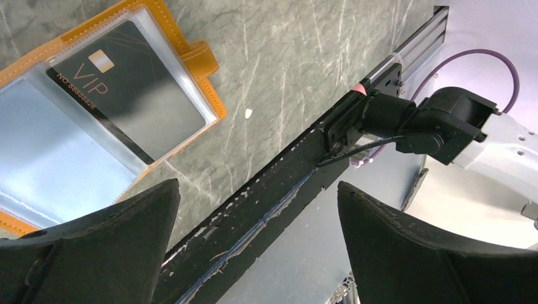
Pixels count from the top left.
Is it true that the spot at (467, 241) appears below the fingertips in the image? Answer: Yes.
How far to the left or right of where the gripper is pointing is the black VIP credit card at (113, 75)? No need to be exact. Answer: 9 cm to the left or so.
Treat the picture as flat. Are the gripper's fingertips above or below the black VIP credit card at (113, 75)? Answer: The gripper's fingertips appear below the black VIP credit card at (113, 75) in the picture.
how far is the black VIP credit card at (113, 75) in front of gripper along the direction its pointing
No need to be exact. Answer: Roughly 6 cm.
